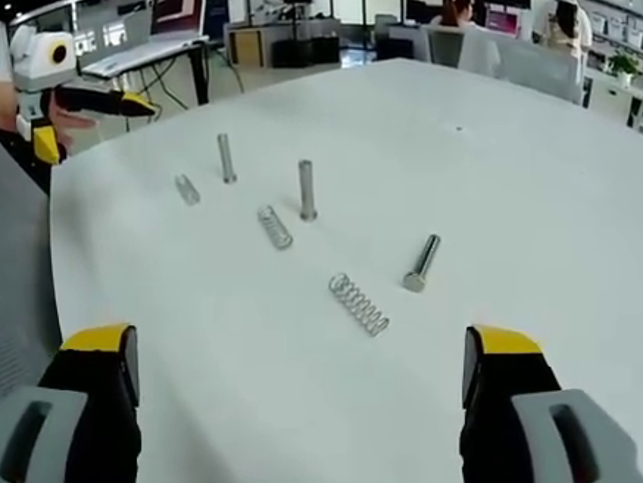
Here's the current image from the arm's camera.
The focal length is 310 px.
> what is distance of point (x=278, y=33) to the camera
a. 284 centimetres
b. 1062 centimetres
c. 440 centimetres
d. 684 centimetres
c. 440 centimetres
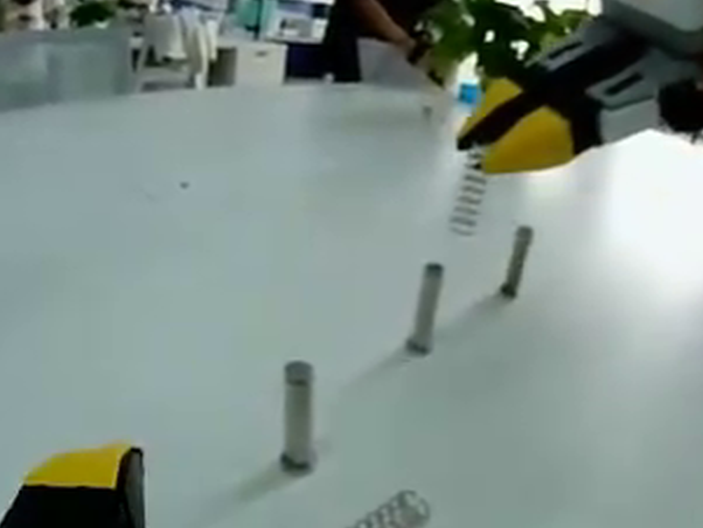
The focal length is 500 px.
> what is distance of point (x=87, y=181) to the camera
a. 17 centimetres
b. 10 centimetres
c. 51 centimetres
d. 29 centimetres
c. 51 centimetres
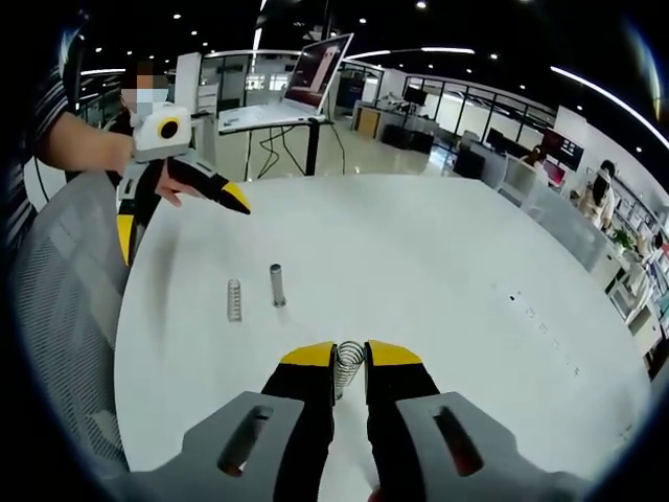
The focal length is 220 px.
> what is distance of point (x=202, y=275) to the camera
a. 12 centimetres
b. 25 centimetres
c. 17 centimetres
b. 25 centimetres
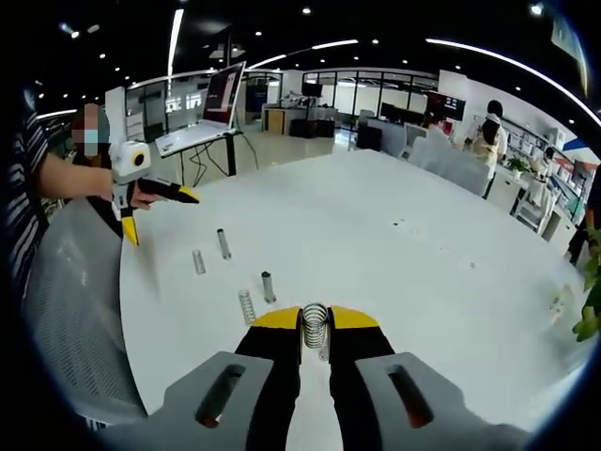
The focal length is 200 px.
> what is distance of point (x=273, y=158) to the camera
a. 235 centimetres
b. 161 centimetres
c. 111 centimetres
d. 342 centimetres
d. 342 centimetres
